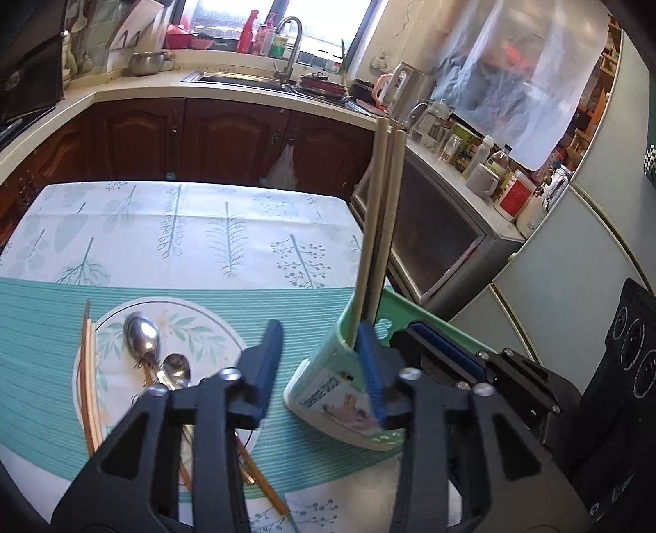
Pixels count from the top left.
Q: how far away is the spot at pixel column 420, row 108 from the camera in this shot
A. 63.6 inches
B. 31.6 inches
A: B. 31.6 inches
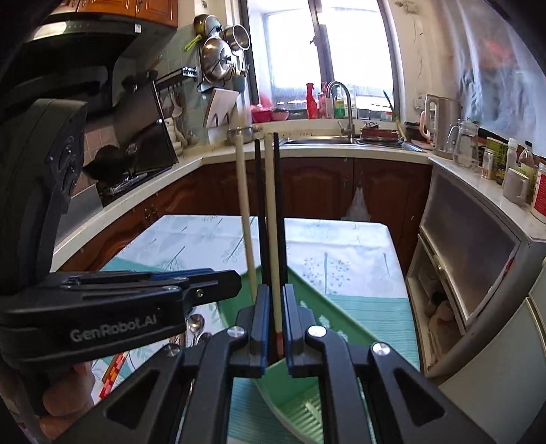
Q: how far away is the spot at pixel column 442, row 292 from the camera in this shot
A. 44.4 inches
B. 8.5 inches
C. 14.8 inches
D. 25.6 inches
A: D. 25.6 inches
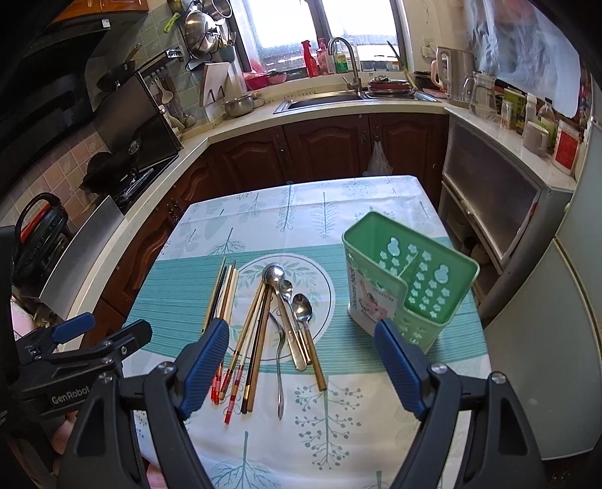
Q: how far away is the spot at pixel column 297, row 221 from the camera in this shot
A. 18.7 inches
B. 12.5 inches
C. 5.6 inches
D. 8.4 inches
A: A. 18.7 inches
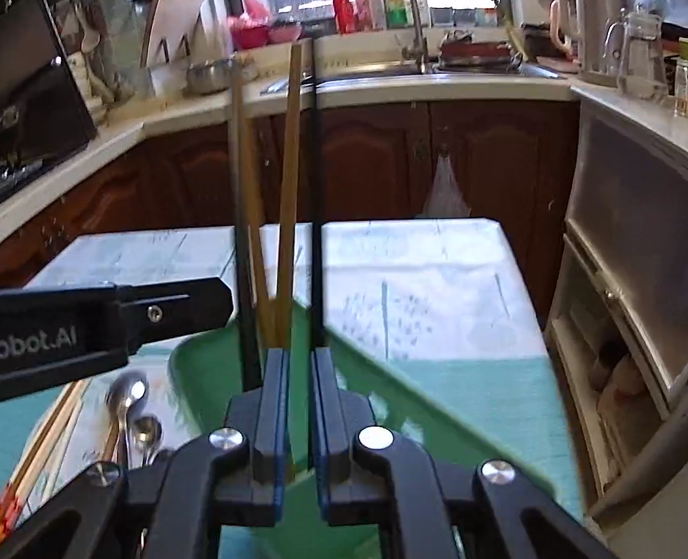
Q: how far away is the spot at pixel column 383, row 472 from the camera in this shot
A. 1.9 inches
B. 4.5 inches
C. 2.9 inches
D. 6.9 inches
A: C. 2.9 inches
